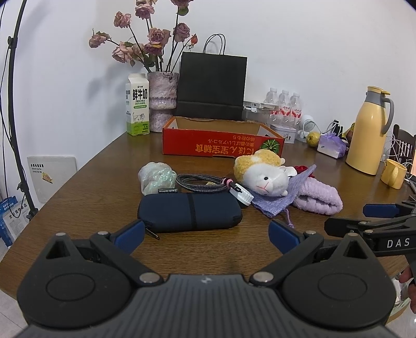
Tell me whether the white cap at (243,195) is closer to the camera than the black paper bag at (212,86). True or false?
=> True.
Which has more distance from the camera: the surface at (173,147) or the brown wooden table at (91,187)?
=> surface at (173,147)
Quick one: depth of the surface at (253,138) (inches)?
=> 19.3
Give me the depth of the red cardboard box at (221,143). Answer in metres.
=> 0.494
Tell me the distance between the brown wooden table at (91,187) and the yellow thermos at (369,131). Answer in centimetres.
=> 80.7
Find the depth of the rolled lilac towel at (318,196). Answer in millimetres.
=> 289
